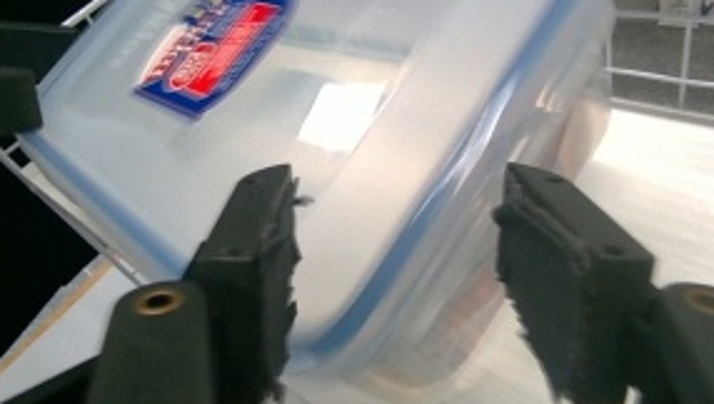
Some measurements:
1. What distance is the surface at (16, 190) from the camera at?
1.144 meters
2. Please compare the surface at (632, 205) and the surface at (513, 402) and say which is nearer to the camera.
the surface at (513, 402)
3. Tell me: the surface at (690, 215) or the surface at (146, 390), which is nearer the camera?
the surface at (146, 390)
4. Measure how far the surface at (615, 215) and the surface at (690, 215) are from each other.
0.048 meters
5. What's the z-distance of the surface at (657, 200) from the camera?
0.397 meters
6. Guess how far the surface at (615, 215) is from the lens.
0.401 meters
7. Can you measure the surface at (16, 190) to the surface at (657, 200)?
1.209 meters
